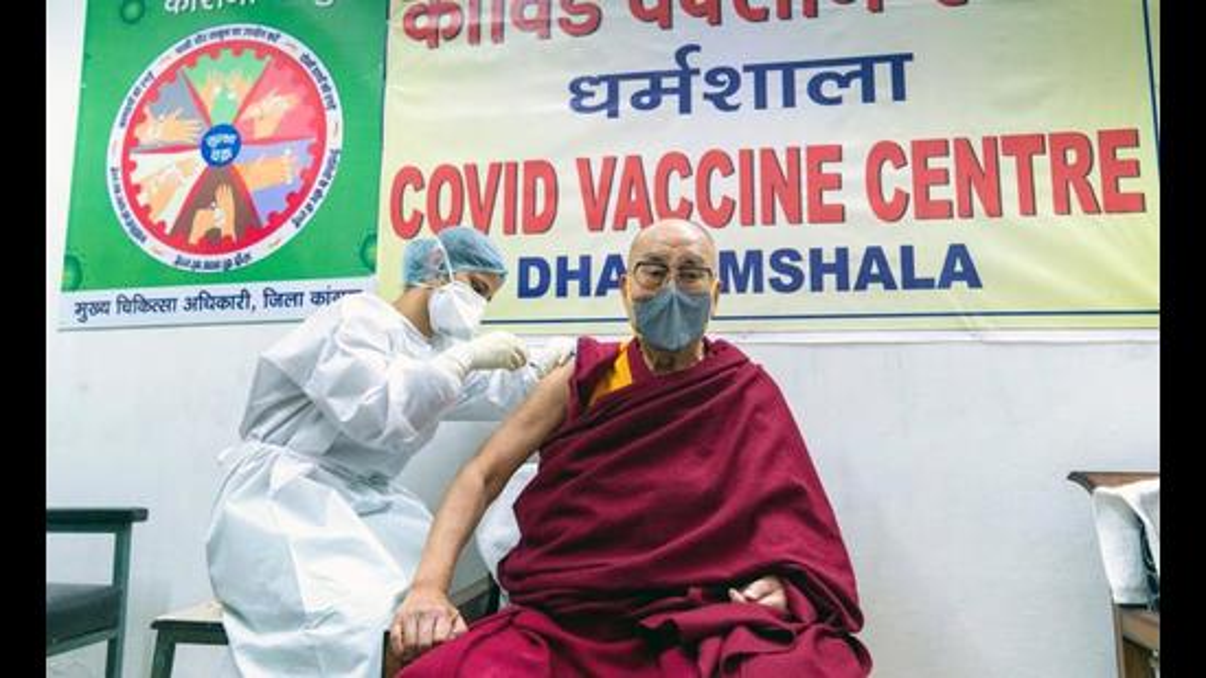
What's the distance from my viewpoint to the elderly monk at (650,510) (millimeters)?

1424 millimeters

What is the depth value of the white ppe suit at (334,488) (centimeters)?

169.8 centimeters

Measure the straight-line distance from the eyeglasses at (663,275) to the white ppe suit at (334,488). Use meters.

0.759 meters

